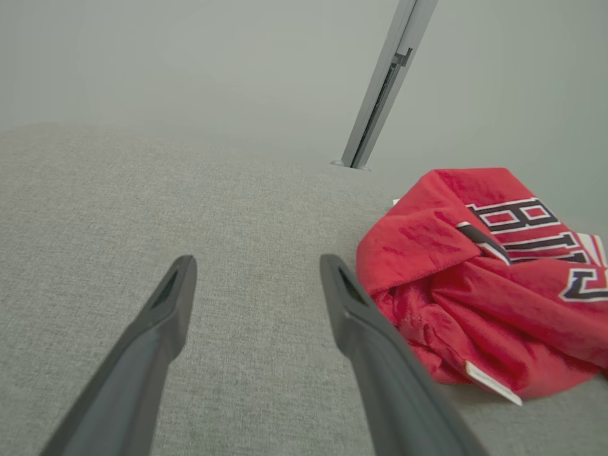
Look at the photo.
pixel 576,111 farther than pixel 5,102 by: 4.9 inches
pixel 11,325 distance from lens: 5.9 inches
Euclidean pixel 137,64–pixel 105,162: 18.0 inches
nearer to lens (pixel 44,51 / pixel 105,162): pixel 105,162
